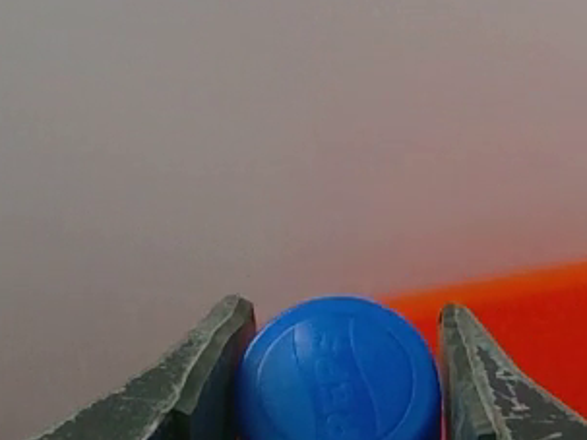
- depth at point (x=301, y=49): 425 mm
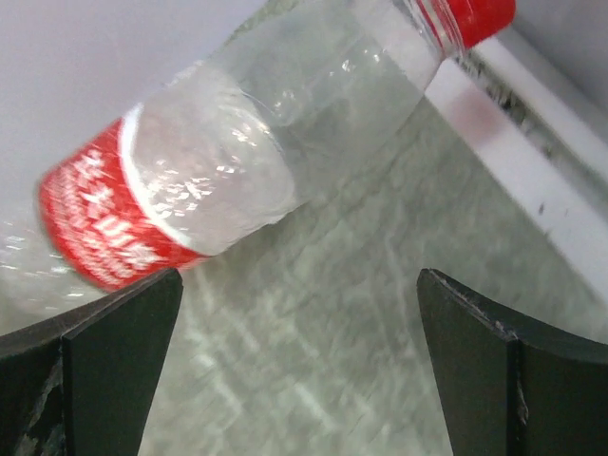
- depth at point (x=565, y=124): 148 mm
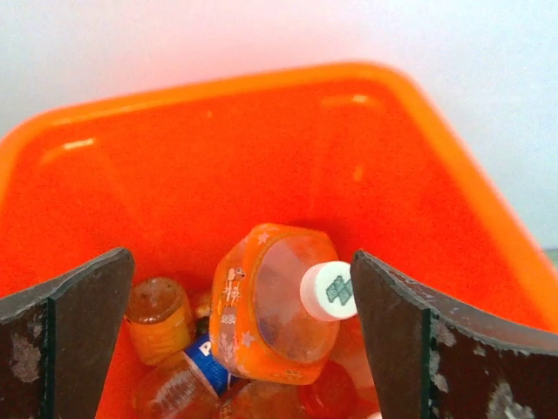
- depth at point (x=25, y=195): 238 mm
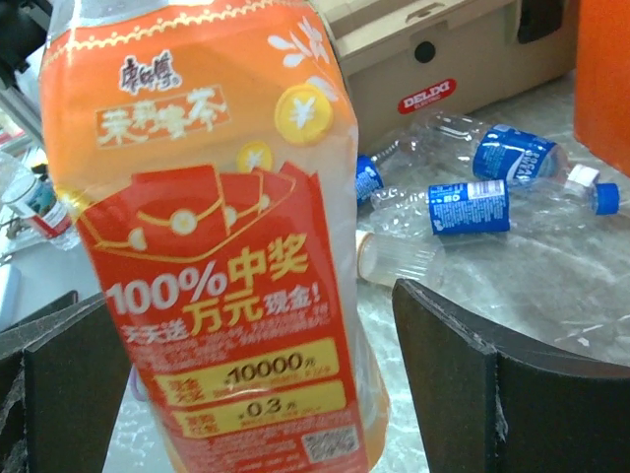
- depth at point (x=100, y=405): 111 mm
